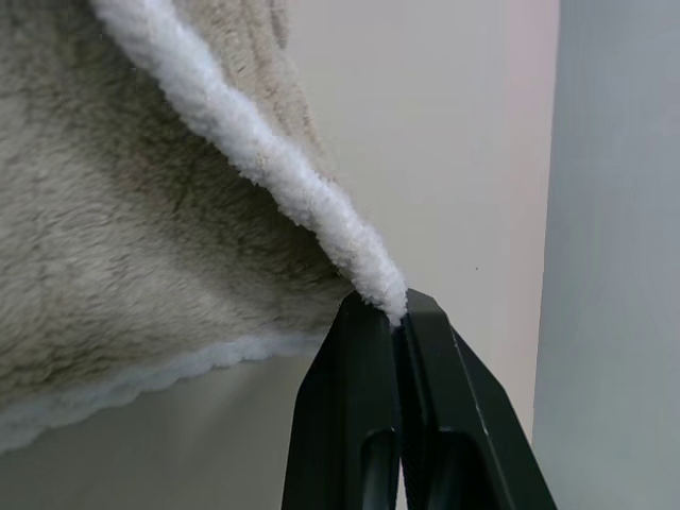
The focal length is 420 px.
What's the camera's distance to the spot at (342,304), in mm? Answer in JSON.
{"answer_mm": 72}
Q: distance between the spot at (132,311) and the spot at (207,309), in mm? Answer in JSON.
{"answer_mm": 14}
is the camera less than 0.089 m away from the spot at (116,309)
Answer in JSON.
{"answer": true}
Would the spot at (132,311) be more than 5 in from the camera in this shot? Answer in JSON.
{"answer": false}
